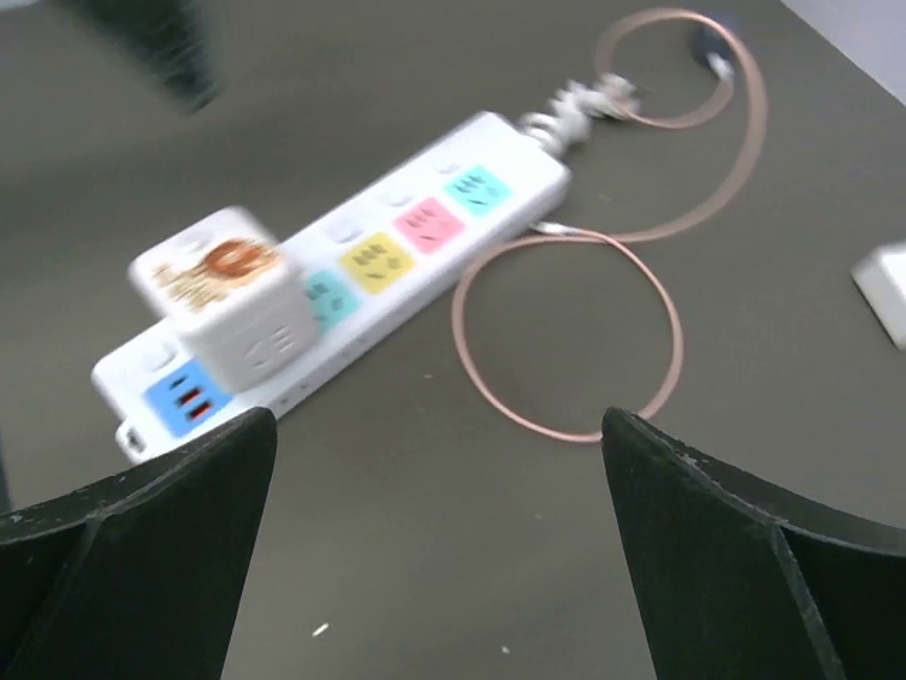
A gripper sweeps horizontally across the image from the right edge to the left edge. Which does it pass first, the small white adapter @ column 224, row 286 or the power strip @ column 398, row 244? the power strip
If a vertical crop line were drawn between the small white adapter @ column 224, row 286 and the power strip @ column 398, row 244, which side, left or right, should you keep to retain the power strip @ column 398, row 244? right
